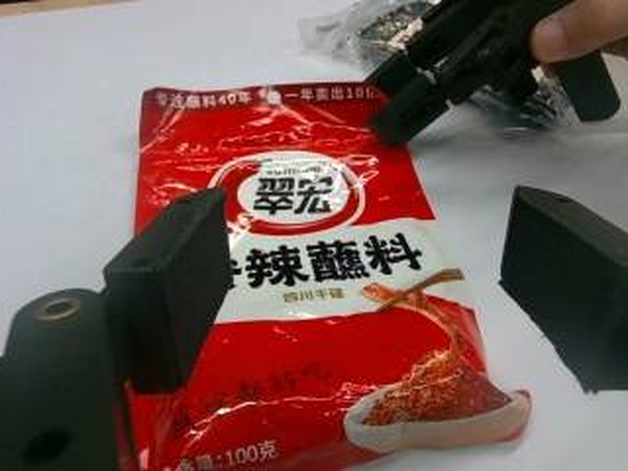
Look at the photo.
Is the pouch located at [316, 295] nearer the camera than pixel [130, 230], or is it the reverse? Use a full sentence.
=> Comparing the pouch located at [316, 295] and pixel [130, 230], the smaller distance from the camera belongs to the pouch located at [316, 295].
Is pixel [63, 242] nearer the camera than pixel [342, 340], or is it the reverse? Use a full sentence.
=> Comparing pixel [63, 242] and pixel [342, 340], the smaller distance from the camera belongs to pixel [342, 340].
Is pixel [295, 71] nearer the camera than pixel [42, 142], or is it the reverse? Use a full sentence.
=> Comparing pixel [295, 71] and pixel [42, 142], the smaller distance from the camera belongs to pixel [42, 142].
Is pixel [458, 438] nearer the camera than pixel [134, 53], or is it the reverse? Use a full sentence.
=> Comparing pixel [458, 438] and pixel [134, 53], the smaller distance from the camera belongs to pixel [458, 438].
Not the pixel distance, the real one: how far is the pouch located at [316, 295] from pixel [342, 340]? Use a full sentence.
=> The actual distance between the pouch located at [316, 295] and pixel [342, 340] is close to 2.7 centimetres.
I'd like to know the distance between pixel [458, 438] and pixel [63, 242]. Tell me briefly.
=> The Euclidean distance from pixel [458, 438] to pixel [63, 242] measures 19.2 centimetres.
